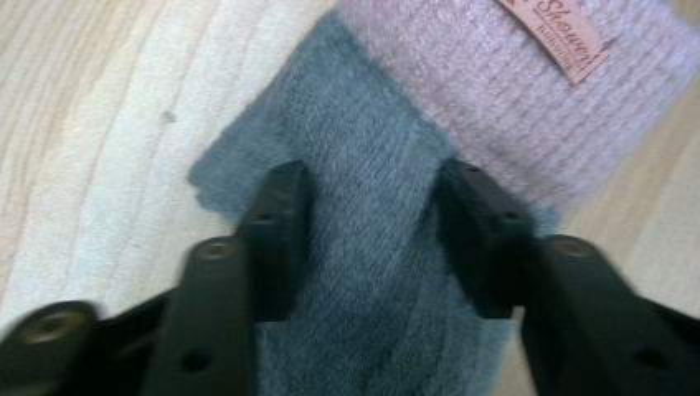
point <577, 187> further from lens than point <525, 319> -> Yes.
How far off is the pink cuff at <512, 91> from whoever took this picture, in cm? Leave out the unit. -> 9
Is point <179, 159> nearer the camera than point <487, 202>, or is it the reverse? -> point <487, 202>
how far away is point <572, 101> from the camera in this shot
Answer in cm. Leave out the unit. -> 10
